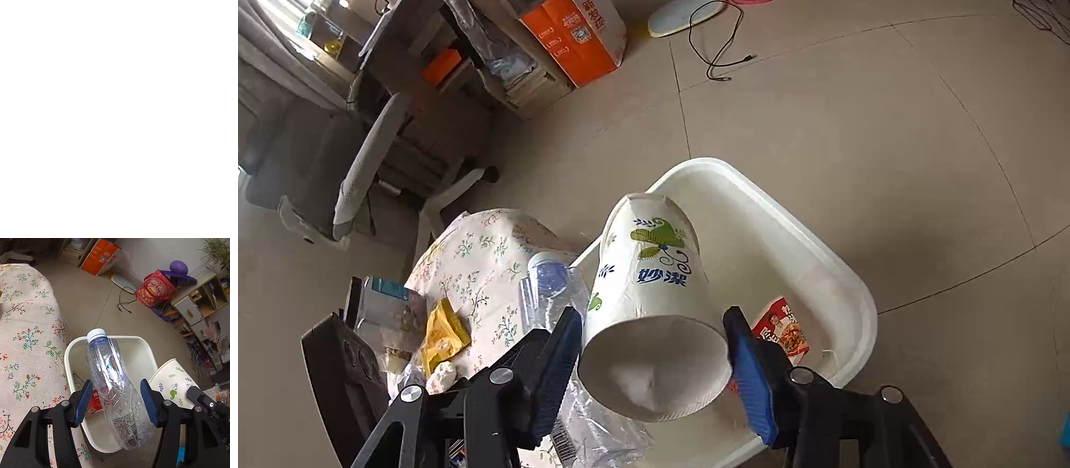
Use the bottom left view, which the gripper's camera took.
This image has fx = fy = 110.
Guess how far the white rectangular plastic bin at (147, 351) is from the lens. 0.289 m
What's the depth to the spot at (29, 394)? 0.115 m
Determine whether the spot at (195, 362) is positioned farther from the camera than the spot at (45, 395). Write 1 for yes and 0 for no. 1
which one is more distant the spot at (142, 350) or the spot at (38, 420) the spot at (142, 350)
